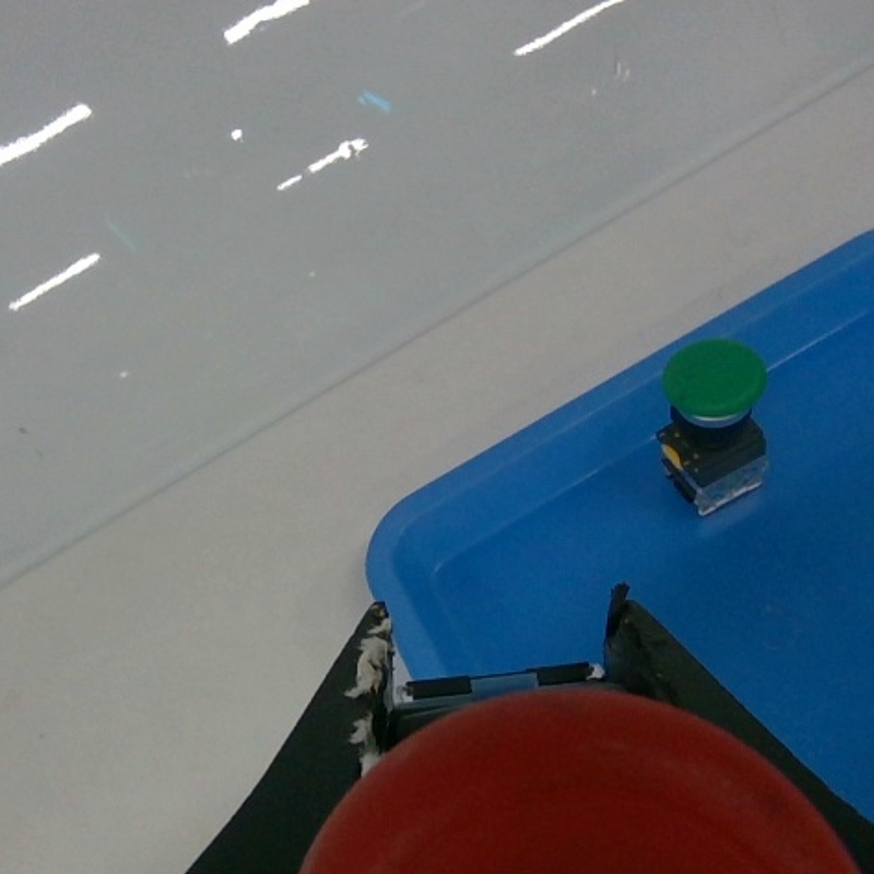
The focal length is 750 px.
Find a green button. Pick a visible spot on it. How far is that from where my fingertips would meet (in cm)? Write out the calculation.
Where the fingertips would meet: at (506, 634), depth ~ 10.0 cm
Green button: at (715, 378), depth ~ 28.4 cm
Forward = object depth - fingertip depth = 28.4 - 10.0 = 18.4 cm
Right of the fingertips ~ 9.5 cm
Down from the fingertips ~ -5.5 cm
Total distance = sqrt(forward**2 + right**2 + down**2) = sqrt(18.4**2 + 9.5**2 + (-5.5)**2) = 21.4 cm
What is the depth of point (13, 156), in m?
0.372
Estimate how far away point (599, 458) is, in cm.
36.0
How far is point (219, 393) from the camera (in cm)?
45.0
